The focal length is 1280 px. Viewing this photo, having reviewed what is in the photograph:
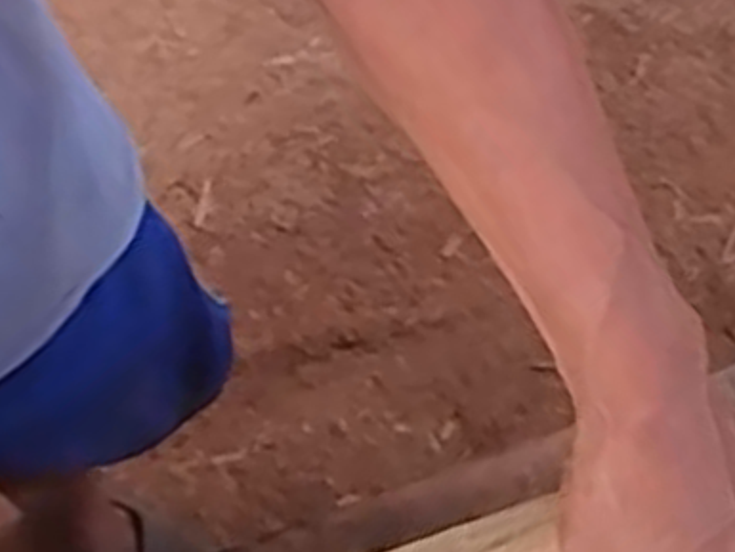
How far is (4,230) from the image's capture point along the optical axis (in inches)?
20.70

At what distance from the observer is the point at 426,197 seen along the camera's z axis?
53.46 inches

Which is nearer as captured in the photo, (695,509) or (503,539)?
(695,509)

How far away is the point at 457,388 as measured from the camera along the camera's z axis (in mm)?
1299

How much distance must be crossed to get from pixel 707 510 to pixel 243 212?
0.947m

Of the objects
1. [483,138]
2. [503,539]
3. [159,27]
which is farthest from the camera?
[159,27]

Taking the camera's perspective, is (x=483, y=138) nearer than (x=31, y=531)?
Yes

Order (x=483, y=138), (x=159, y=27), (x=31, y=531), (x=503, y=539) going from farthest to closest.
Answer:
(x=159, y=27) > (x=31, y=531) > (x=503, y=539) > (x=483, y=138)

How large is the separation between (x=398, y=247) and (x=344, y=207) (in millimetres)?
73

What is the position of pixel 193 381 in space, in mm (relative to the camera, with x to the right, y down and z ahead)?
(-113, 68, 844)

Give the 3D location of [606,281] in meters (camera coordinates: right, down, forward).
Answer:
(0.084, 0.002, 0.443)

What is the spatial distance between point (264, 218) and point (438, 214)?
0.184 metres

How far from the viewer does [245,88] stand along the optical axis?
4.584 ft

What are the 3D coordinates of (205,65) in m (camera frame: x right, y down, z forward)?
(-0.176, -0.230, 1.402)

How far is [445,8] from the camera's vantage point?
427 mm

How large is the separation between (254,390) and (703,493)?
86.5 centimetres

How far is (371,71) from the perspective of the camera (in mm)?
441

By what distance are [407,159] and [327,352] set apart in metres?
0.228

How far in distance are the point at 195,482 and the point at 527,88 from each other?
900mm

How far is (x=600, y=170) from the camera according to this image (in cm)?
44.2

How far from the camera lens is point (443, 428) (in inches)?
50.92

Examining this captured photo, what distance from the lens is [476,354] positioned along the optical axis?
130.6cm

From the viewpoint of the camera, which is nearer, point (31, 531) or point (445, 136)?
point (445, 136)
